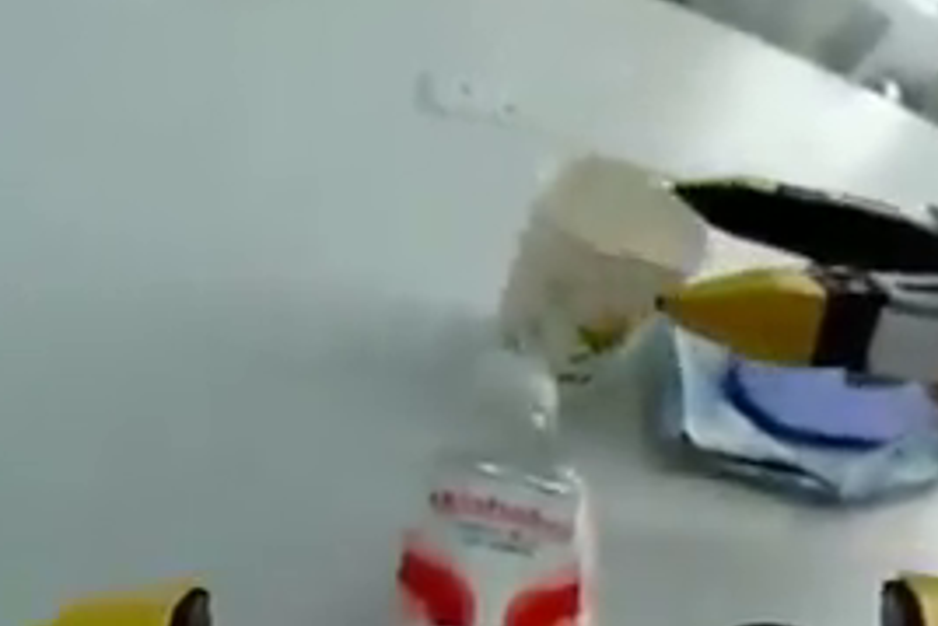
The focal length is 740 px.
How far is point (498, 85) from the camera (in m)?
0.537
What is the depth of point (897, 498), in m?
0.330
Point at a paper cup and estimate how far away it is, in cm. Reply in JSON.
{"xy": [558, 306], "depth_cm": 26.9}
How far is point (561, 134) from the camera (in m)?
0.509
